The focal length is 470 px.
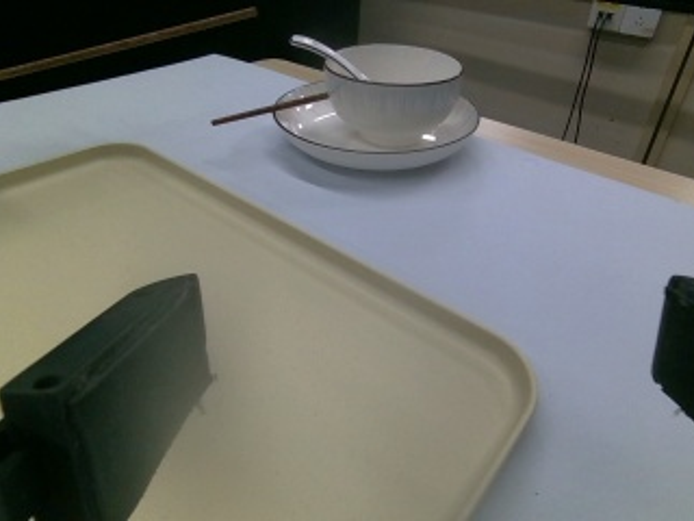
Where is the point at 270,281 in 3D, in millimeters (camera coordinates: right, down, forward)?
(-43, 12, 274)

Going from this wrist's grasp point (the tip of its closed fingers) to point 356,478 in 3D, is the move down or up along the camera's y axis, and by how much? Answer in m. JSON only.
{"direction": "down", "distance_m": 0.078}

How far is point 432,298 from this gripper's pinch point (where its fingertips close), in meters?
0.136

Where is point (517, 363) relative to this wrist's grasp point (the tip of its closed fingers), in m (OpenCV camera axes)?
(0.060, 0.041, 0.101)

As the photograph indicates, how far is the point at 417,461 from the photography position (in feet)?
0.611

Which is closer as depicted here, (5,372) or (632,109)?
(5,372)

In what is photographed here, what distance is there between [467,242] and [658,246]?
132 mm

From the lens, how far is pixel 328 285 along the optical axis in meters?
0.270

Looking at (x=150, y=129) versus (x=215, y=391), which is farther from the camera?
(x=150, y=129)

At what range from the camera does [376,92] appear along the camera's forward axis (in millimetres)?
345

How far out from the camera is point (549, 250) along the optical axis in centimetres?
30.0

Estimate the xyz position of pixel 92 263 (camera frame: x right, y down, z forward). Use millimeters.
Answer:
(-148, 2, 289)

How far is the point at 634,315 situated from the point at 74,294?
30.9 centimetres

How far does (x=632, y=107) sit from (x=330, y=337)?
1411 millimetres

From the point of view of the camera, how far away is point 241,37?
42.68 inches

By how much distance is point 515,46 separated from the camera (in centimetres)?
138.7

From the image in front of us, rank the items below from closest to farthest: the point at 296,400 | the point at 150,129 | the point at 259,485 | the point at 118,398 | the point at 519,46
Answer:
the point at 118,398 < the point at 259,485 < the point at 296,400 < the point at 150,129 < the point at 519,46

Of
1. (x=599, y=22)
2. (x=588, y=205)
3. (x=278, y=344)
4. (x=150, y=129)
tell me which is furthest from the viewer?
(x=599, y=22)

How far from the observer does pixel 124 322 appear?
0.072 m

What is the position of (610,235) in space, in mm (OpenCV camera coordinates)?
(184, -17, 313)

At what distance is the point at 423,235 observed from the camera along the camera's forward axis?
0.314 m

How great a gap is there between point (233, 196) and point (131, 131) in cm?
18.9

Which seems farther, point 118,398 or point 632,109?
point 632,109

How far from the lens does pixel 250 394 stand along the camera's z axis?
21.5cm

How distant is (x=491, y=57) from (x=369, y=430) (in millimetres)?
1505

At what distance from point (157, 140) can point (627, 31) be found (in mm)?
1282

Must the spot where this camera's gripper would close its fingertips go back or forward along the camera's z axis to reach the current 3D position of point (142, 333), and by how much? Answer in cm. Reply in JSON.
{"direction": "back", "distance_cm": 4.1}
